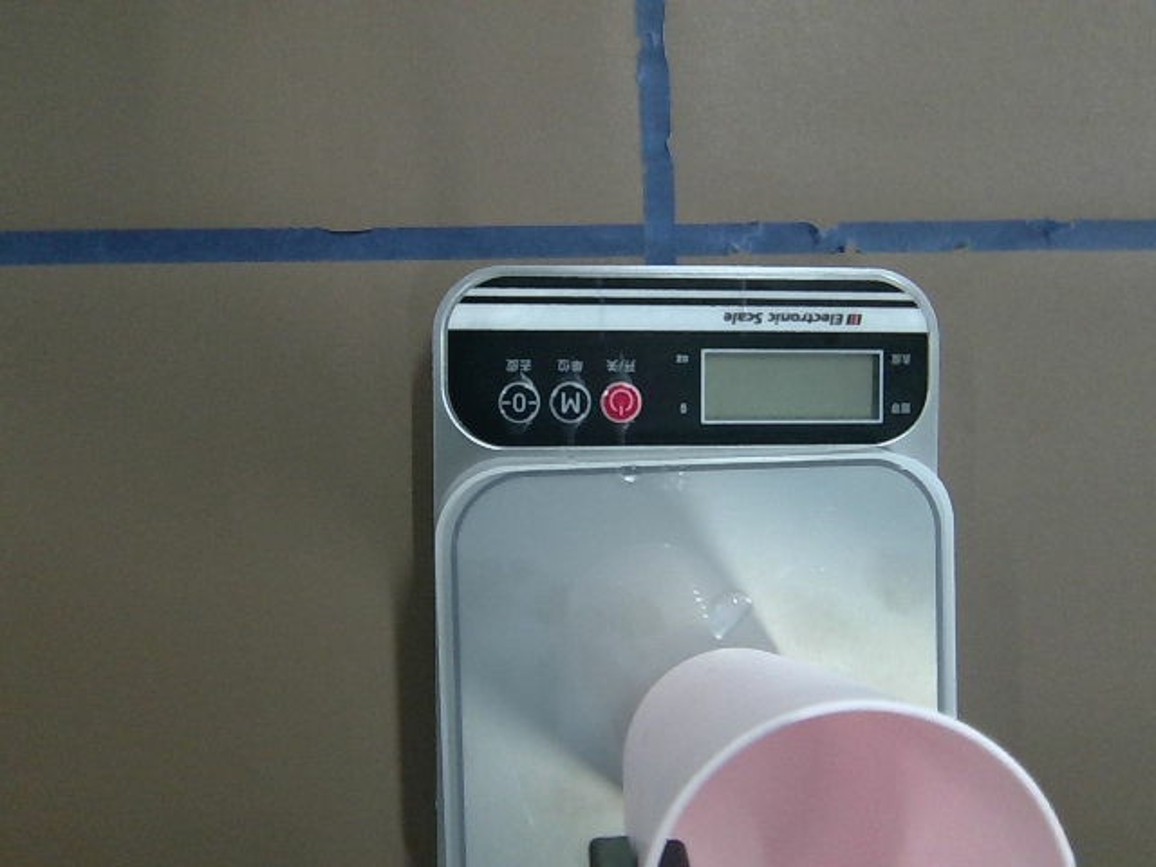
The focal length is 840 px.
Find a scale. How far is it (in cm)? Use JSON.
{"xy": [683, 456], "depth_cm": 23.2}
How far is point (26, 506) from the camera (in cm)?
24.8
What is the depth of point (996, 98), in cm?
27.1
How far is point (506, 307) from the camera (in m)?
0.237
